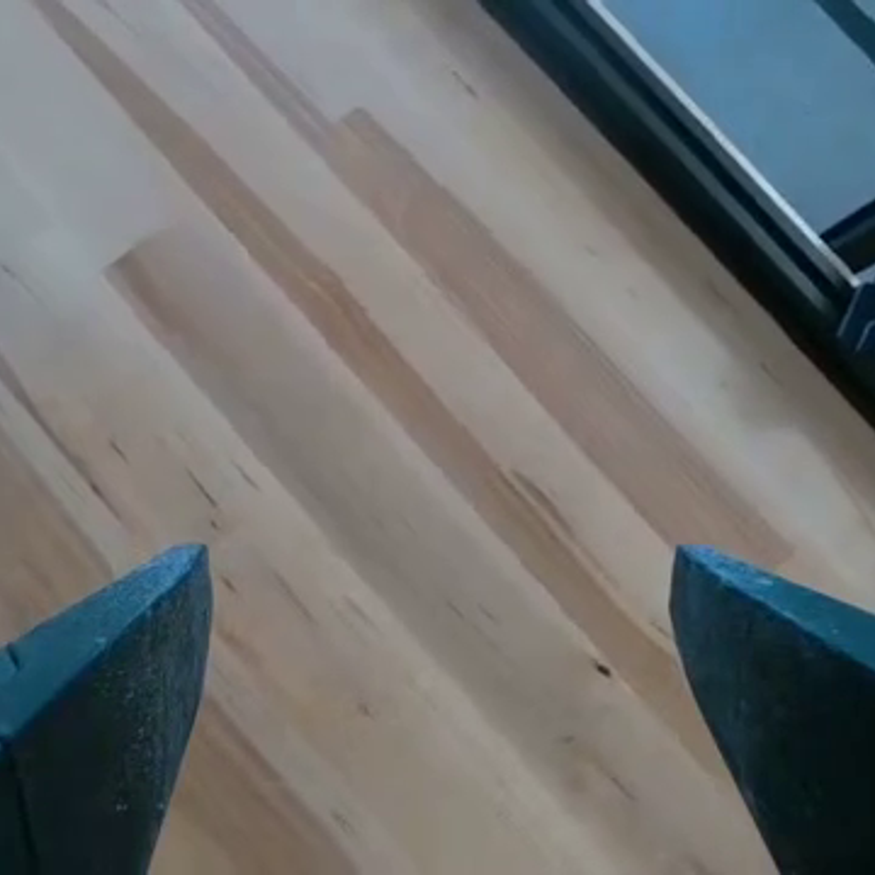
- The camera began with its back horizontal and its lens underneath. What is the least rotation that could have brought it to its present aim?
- 19 deg.
